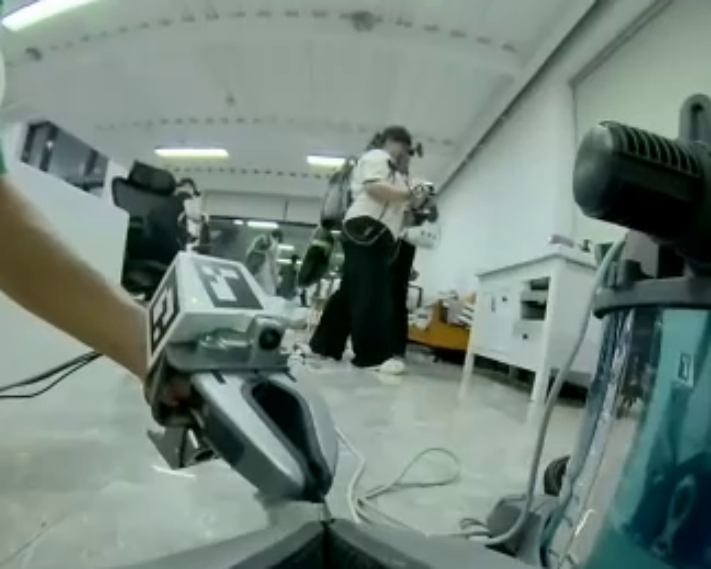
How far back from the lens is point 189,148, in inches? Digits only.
188.8
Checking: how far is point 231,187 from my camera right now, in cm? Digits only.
564.3
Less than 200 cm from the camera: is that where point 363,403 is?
yes
